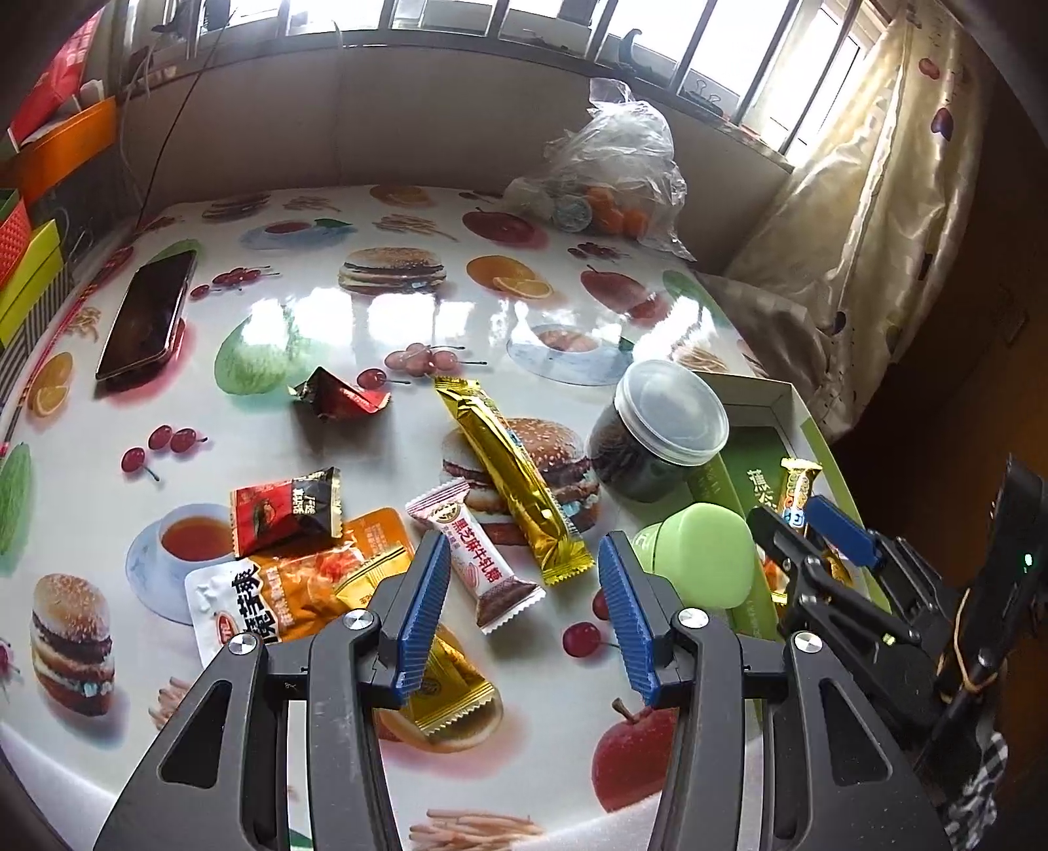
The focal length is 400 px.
Operator: In a per-half count of items, which half's total, left or right, does the box near (x=773, y=427) not add to?
Robot: Left.
Operator: Suppose two grippers wait at opposite side edges of the image. Which one, right or left, has the longer reach to the box near (x=773, y=427)?
Robot: Left.
